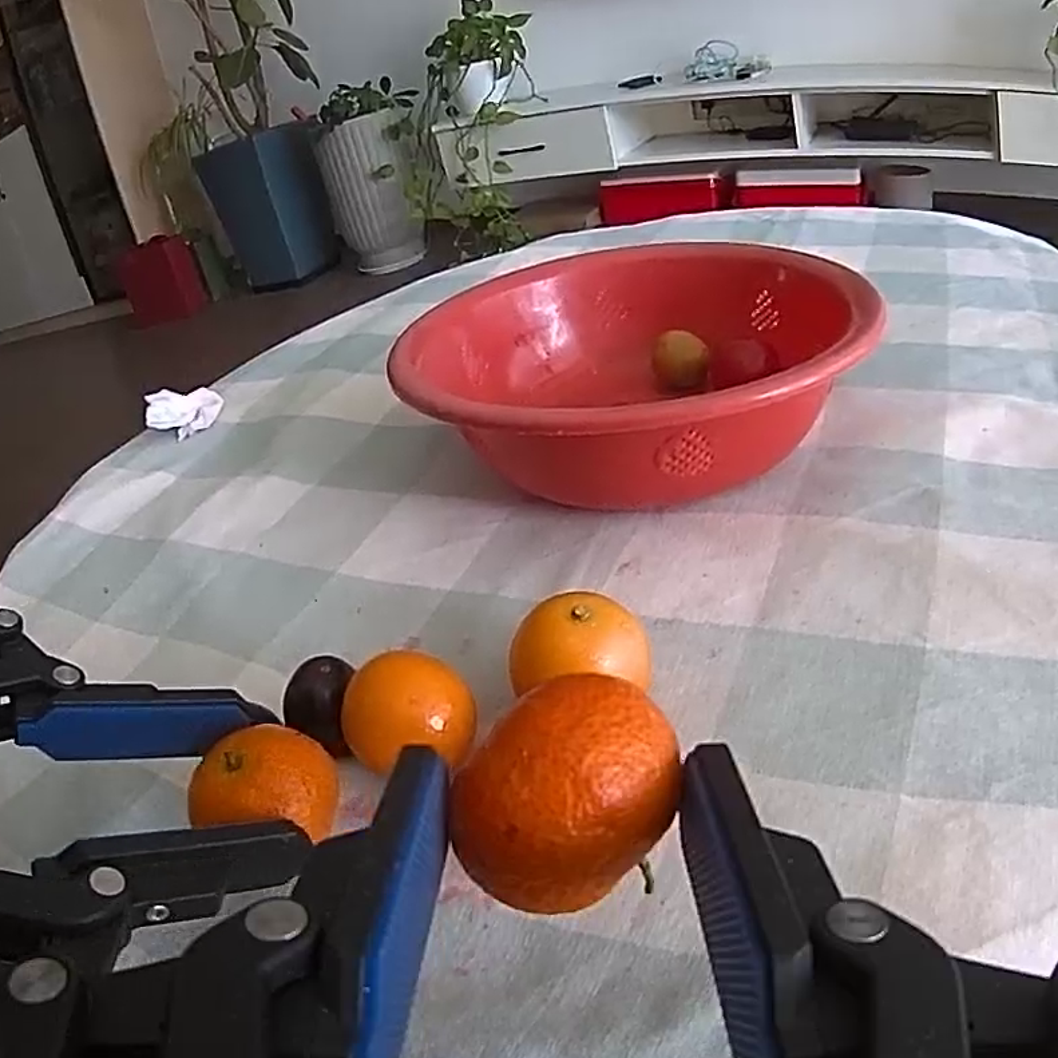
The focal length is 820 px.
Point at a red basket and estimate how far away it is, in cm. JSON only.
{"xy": [539, 364], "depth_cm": 38.5}
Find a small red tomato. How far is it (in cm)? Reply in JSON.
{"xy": [740, 357], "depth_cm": 34.3}
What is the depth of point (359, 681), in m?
0.215
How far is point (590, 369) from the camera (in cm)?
39.4
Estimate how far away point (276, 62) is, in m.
2.279
